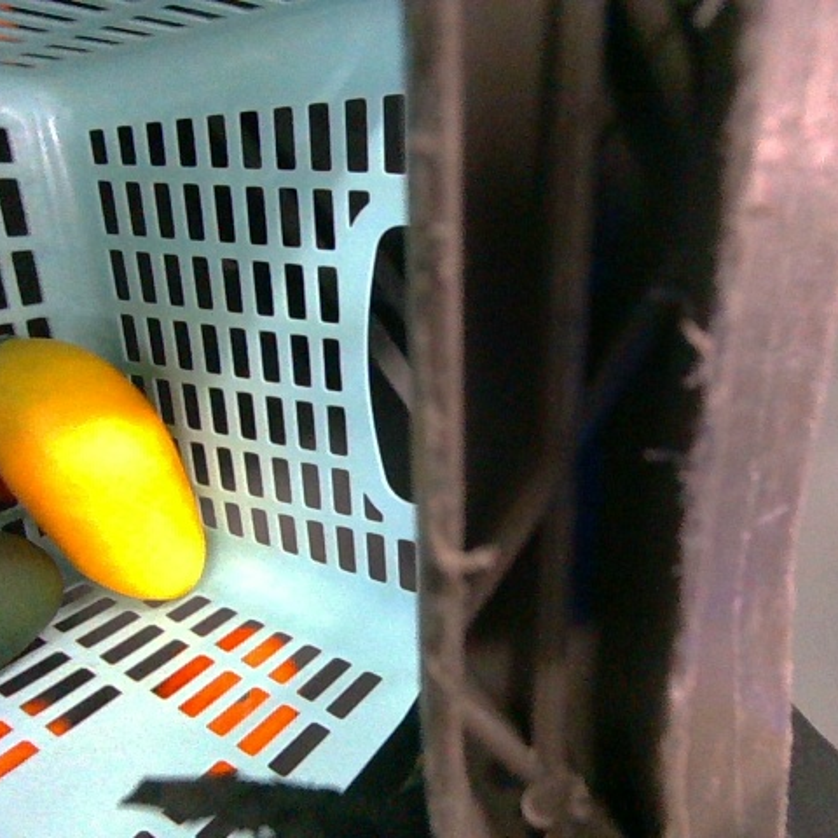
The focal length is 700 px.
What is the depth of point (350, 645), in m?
0.281
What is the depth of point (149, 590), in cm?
28.7
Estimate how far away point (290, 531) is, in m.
0.303
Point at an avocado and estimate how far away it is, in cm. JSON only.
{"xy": [0, 596], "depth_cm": 25.1}
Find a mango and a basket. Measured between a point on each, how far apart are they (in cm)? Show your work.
Mango: at (88, 463), depth ≈ 26.0 cm
Basket: at (222, 227), depth ≈ 26.1 cm
Offset across the image ≈ 10.2 cm
Depth offset = 26.1 - 26.0 = 0.1 cm
Straight-line distance = √(offset across the image² + depth offset²) = √(10.2² + 0.1²) = 10.2 cm
